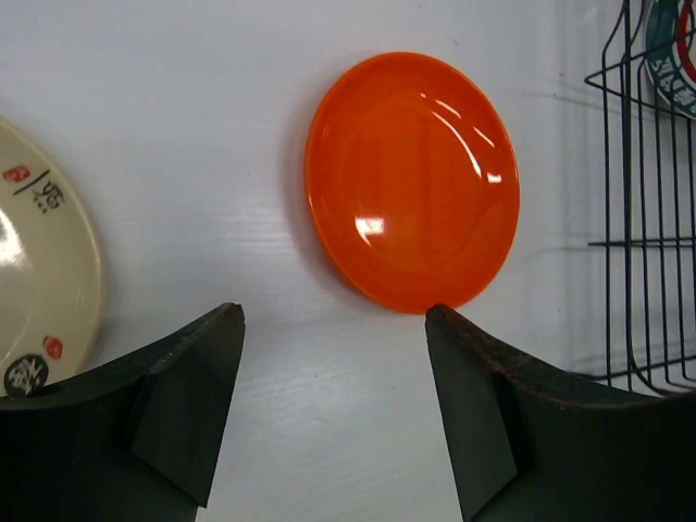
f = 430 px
Which is more close to camera, the surface at (255, 422) or the surface at (368, 210)?
=> Pretty sure it's the surface at (255, 422).
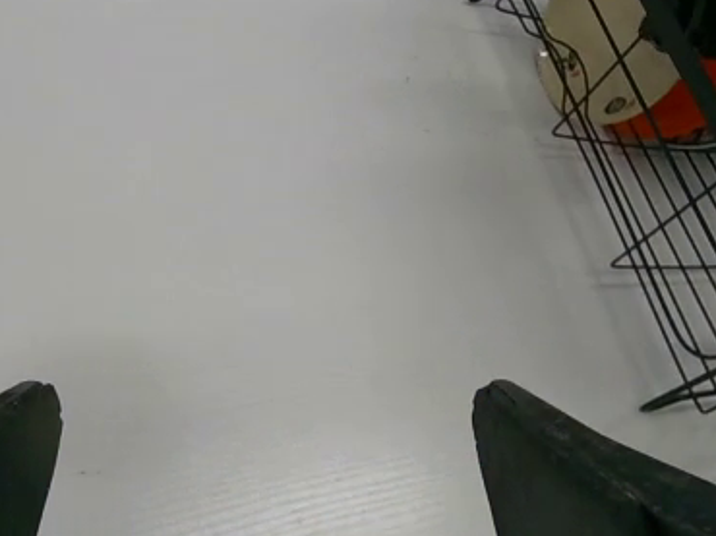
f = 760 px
Which is more close to camera, the surface at (167, 318) or the surface at (432, 111)?
=> Pretty sure it's the surface at (167, 318).
